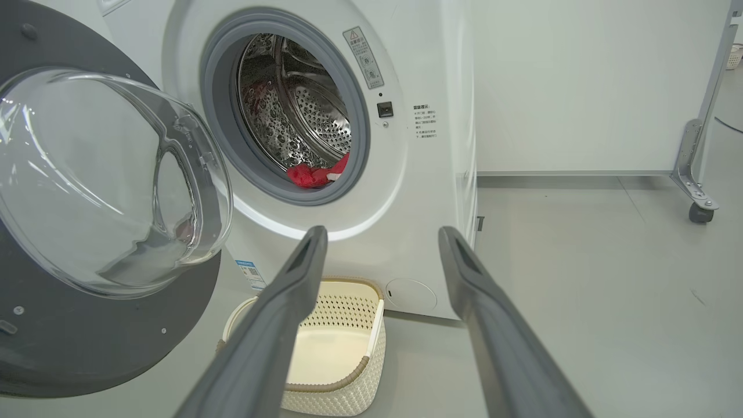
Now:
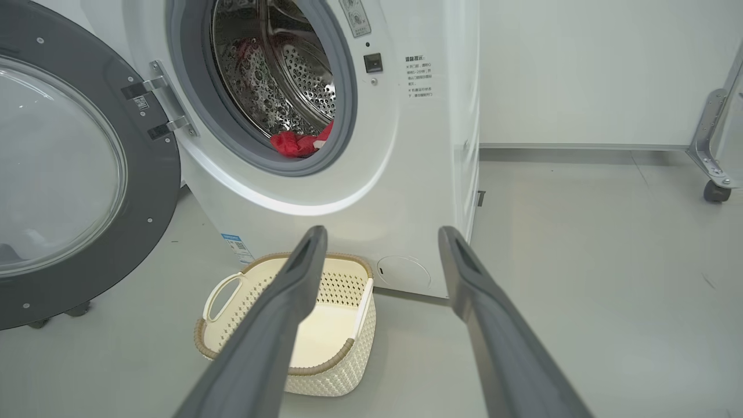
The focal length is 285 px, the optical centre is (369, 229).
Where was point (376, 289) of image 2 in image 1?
[386, 311]
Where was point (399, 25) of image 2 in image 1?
[408, 79]
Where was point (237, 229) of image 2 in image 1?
[251, 255]
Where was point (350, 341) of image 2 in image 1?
[366, 359]
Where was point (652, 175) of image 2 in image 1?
[641, 199]
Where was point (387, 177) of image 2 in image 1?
[396, 206]
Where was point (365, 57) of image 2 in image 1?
[378, 104]
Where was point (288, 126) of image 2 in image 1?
[300, 159]
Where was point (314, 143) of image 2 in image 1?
[328, 175]
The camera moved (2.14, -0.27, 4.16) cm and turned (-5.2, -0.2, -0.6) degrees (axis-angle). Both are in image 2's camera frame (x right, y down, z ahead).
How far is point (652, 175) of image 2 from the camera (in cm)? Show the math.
Match in image 1: (641, 199)
Lens distortion: too large to triangulate
Depth ~ 77.1 cm
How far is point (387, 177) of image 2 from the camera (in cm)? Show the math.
Match in image 1: (396, 206)
Lens distortion: small
Corrected for the turn = (396, 206) rotated by (5.2, 0.2, 0.6) degrees = (398, 180)
Disparity in x = 398 - 387 = 11 px
Pixels from centre = 398 - 369 = 29 px
Depth = (focal length * move right - pixels from centre * move ahead) / disparity = (285 * 2.14 - 29 * 4.16) / 11 = (609.9 - 120.64) / 11 = 489.26 / 11 = 44.5 cm
